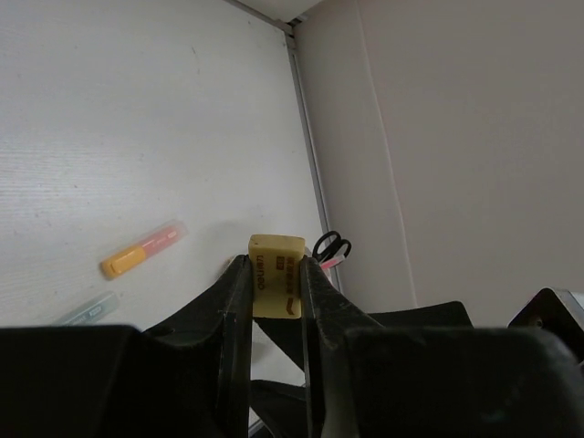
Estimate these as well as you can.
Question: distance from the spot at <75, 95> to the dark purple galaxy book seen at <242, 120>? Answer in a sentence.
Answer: I'd need a view that shows the dark purple galaxy book, and this one doesn't.

Question: Where in the image can you see a tiny yellow block?
Answer: <276, 274>

